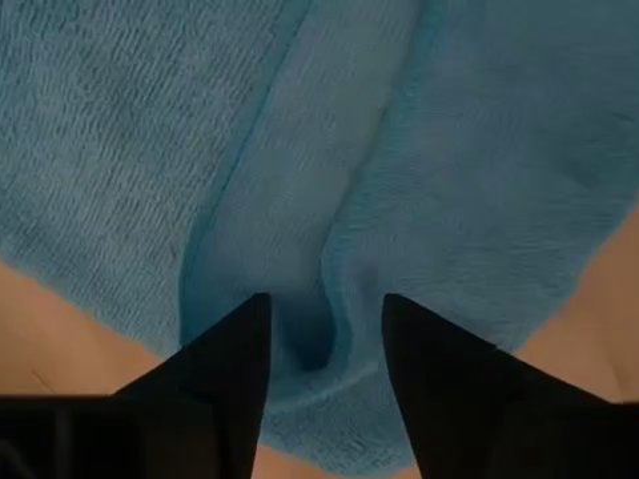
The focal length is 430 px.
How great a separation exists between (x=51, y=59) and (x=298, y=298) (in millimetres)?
110

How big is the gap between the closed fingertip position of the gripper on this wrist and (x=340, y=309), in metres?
0.03

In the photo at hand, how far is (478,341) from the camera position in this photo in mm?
80

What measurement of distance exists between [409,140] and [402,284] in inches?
1.79

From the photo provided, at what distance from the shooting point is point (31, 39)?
129 millimetres

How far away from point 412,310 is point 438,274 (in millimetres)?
49

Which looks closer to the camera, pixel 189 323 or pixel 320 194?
pixel 320 194

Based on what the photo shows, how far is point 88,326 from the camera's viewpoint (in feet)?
0.53

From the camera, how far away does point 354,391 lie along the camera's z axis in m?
0.15

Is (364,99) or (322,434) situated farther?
(322,434)

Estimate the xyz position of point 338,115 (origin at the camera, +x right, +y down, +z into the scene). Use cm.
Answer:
(0.5, -3.6, 12.6)

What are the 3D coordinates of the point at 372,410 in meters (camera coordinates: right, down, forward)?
(0.019, 0.061, 0.154)

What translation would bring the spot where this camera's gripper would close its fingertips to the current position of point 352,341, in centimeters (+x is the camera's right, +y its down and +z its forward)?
(0.6, 1.4, 3.4)

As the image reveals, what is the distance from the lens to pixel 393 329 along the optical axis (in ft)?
0.32

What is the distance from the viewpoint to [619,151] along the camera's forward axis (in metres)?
0.13

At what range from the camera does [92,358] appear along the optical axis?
16.7cm

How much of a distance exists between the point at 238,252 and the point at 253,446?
7.3cm

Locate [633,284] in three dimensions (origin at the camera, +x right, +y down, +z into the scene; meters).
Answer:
(0.102, 0.015, 0.145)

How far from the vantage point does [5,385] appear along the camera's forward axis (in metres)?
0.17

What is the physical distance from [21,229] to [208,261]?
7.1cm

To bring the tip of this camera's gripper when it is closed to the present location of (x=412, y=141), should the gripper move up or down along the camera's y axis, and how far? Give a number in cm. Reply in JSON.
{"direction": "up", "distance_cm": 4.8}

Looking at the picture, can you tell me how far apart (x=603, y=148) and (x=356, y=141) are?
0.07 meters

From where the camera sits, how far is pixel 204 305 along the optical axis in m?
0.15

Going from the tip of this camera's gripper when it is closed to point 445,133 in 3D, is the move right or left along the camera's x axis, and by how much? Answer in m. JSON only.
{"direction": "right", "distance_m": 0.032}

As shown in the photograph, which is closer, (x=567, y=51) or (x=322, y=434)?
(x=567, y=51)
